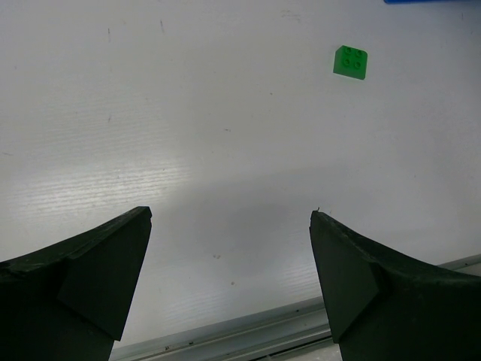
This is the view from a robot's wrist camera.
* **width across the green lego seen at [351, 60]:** 4.5 cm
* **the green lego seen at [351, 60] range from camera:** 39.5 cm
